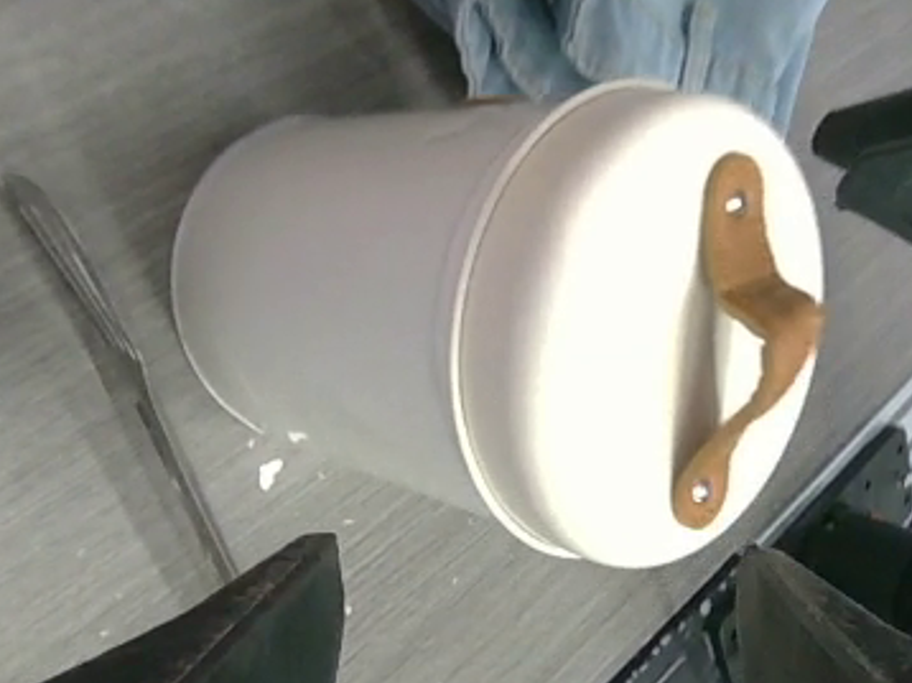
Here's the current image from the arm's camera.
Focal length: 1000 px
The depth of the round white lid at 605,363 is 19.5 cm.
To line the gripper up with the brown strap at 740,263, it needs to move 4.2 cm to the right.
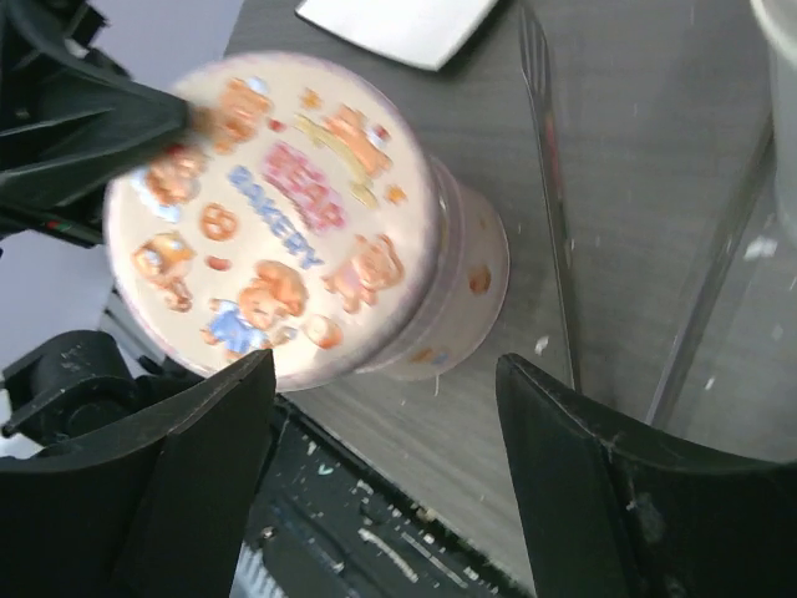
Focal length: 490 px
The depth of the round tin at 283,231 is 18.9 cm.
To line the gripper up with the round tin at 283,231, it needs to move 4.0 cm to the left.
